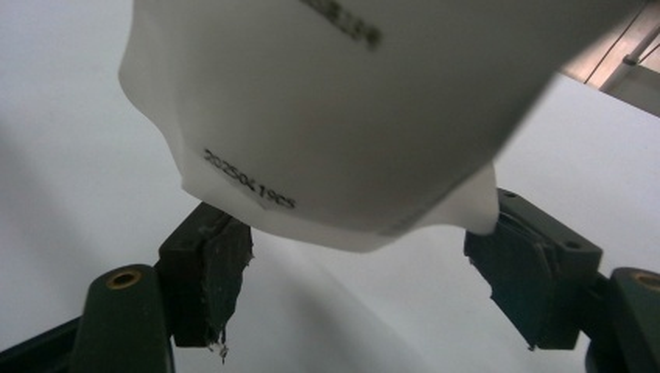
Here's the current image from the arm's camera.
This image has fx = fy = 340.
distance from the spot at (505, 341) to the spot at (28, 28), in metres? It comes to 0.341 metres.
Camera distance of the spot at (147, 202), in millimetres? It's about 152 millimetres away.
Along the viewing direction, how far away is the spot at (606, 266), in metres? Roughly 0.176 metres from the viewpoint.
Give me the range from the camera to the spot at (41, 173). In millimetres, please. Estimated at 153 millimetres.
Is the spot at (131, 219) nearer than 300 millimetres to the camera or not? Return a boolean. True
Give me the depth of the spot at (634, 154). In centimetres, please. Its depth is about 26.4 centimetres.
